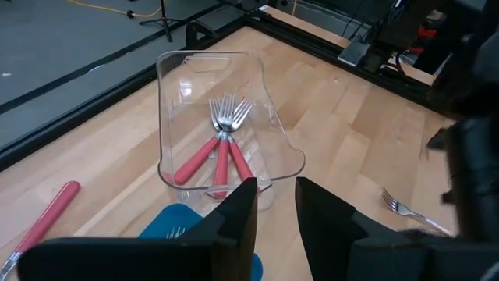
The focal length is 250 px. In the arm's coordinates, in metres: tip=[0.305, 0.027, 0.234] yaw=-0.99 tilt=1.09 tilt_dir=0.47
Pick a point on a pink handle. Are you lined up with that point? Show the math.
Pink handle: at (66, 194)
Spot straight below the gripper: below the image
Offset right in the image ≈ -0.212 m
Offset up in the image ≈ 0.112 m
Image right, in the arm's axes = (cos(yaw), sin(yaw)) = (cos(-0.99), sin(-0.99)) = (0.549, -0.836)
Image up, in the arm's axes = (-sin(yaw), cos(yaw)) = (0.836, 0.549)
Move = offset right × image right + offset up × image up = -0.212 × (0.549, -0.836) + 0.112 × (0.836, 0.549) = (-0.023, 0.239) m
New position = tip + move = (0.305, 0.027) + (-0.023, 0.239) = (0.282, 0.266) m
Distance to move = √((-0.023)² + 0.239²) = 0.240 m
Lined up (within 0.02 m)? 0.240 ≥ 0.02, so no
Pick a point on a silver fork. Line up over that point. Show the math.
Silver fork: at (399, 208)
Spot straight below the gripper: below the image
Offset right in the image ≈ 0.276 m
Offset up in the image ≈ 0.133 m
Image right, in the arm's axes = (cos(yaw), sin(yaw)) = (cos(-0.99), sin(-0.99)) = (0.549, -0.836)
Image up, in the arm's axes = (-sin(yaw), cos(yaw)) = (0.836, 0.549)
Move = offset right × image right + offset up × image up = 0.276 × (0.549, -0.836) + 0.133 × (0.836, 0.549) = (0.263, -0.158) m
New position = tip + move = (0.305, 0.027) + (0.263, -0.158) = (0.568, -0.131) m
Distance to move = √(0.263² + (-0.158)²) = 0.307 m
Lined up before the move (within 0.02 m)? 0.307 ≥ 0.02, so no
